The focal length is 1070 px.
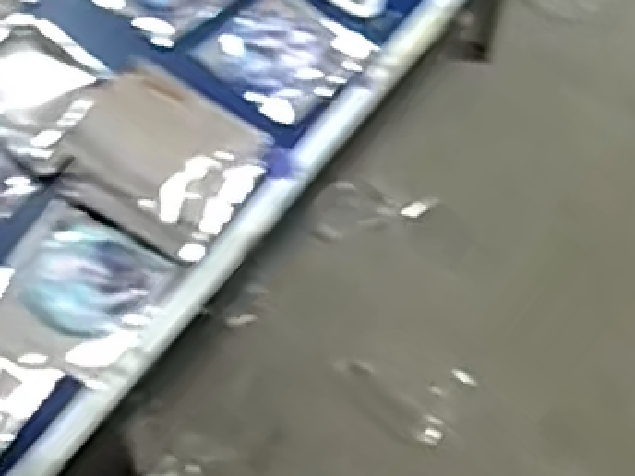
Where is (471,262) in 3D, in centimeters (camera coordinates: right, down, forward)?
(22.4, 3.4, 158.8)

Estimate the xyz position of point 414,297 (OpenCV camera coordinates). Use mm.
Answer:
(135, 82, 1528)

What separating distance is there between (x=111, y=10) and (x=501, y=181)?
0.951m

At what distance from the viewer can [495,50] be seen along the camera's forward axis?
1.708 metres

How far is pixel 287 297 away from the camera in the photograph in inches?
58.67

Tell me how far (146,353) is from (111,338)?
0.077 feet

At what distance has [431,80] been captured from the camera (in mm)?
1650

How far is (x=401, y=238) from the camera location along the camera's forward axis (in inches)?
61.21

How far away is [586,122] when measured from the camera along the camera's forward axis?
173.8cm

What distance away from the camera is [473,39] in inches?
66.34

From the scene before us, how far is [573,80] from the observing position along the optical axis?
1758mm

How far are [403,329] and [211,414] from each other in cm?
29.1

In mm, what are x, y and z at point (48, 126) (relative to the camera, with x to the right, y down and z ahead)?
(-182, -76, 714)

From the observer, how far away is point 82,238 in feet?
2.269

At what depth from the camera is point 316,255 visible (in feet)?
4.975
